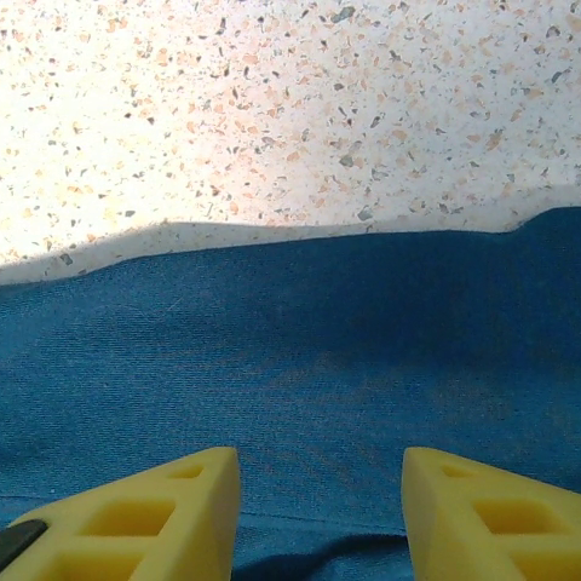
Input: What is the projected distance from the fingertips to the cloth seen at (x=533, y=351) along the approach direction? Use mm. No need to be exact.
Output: 42 mm
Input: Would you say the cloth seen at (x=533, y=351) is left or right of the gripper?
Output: right
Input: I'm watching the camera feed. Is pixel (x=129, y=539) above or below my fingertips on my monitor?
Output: below
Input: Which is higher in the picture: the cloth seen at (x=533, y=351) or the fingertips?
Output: the cloth seen at (x=533, y=351)
